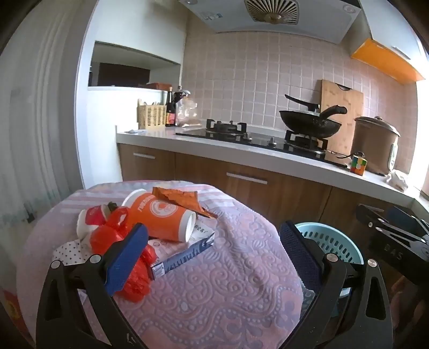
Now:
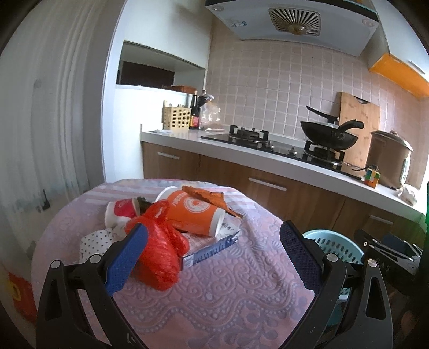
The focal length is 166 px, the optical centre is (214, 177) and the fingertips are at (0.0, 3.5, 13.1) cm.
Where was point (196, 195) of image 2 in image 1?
[164, 197]
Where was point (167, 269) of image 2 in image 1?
[134, 281]
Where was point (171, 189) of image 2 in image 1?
[137, 193]
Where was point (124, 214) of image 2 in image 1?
[94, 222]
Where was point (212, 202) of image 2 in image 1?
[180, 204]
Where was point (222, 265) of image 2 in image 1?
[197, 272]
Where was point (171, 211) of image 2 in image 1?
[134, 217]
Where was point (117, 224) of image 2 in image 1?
[88, 233]
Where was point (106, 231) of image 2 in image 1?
[75, 242]
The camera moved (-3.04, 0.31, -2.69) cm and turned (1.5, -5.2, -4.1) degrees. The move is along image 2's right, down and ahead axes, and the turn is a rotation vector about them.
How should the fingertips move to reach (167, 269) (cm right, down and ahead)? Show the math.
Same point in image 1: (134, 281)
Lens distortion: too large to triangulate
Depth by eye ≈ 18.7 cm
Right of the camera ≈ -6.1 cm
Down from the camera ≈ 12.0 cm
Offset = (right, down, depth) - fingertips = (-6.1, 12.0, 18.7) - (0.0, 3.5, 13.1) = (-6.1, 8.5, 5.6) cm
If I closed now, would that point be between the fingertips? no
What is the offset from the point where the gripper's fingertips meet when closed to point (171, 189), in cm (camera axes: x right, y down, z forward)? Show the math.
Same point in image 1: (137, 193)
Lens distortion: too large to triangulate
Depth by eye ≈ 31.0 cm
Right of the camera ≈ -8.3 cm
Down from the camera ≈ 2.3 cm
Offset = (right, down, depth) - fingertips = (-8.3, 2.3, 31.0) - (0.0, 3.5, 13.1) = (-8.3, -1.2, 17.9) cm
If I closed now, would that point be between the fingertips? no
